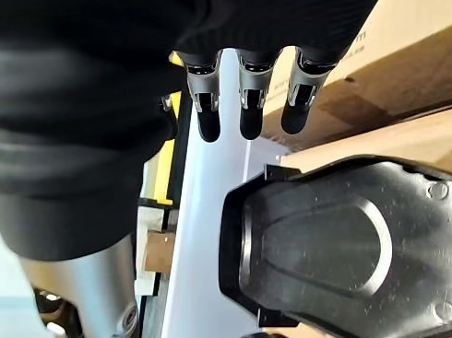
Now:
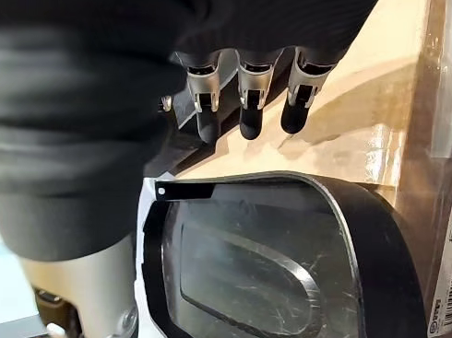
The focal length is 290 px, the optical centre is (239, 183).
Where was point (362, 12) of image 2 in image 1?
on the gripper
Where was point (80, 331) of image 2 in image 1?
on the gripper
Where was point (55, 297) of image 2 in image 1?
on the gripper
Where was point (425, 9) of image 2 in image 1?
out of view
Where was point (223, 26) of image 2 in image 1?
on the gripper
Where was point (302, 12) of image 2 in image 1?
on the gripper
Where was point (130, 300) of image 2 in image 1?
on the gripper
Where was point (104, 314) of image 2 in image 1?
on the gripper
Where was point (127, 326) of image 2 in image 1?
on the gripper
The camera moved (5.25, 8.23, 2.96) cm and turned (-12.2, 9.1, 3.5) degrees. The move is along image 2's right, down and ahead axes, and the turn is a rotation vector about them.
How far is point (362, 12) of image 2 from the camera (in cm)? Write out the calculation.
Same point in image 1: it moves with the camera, so can't triangulate
Depth: about 6.9 cm
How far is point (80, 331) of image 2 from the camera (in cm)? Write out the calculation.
Same point in image 1: it moves with the camera, so can't triangulate
Depth: about 7.0 cm
